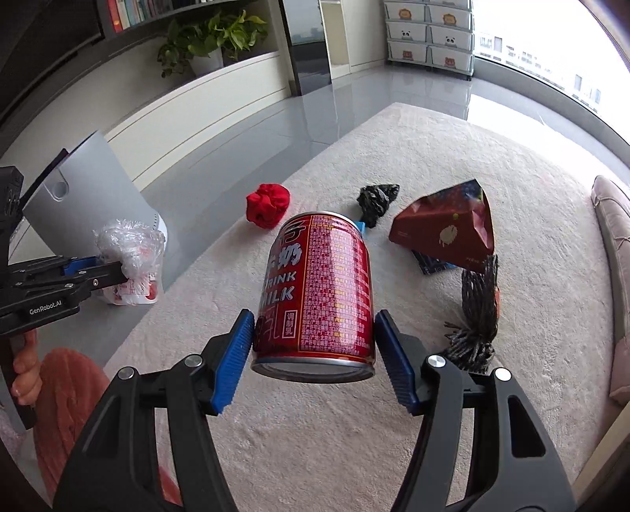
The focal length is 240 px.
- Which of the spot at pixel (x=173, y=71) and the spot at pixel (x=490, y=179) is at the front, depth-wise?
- Checking the spot at pixel (x=173, y=71) against the spot at pixel (x=490, y=179), the one with less depth is the spot at pixel (x=490, y=179).
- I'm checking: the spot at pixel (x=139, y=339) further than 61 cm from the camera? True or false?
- false
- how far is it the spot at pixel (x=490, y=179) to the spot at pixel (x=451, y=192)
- The distance from the spot at pixel (x=490, y=179) to the spot at pixel (x=451, y=192) is 24.6 cm.
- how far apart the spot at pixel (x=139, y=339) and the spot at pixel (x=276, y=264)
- The distance from the spot at pixel (x=139, y=339) to the spot at pixel (x=276, y=264) is 36.6 cm.
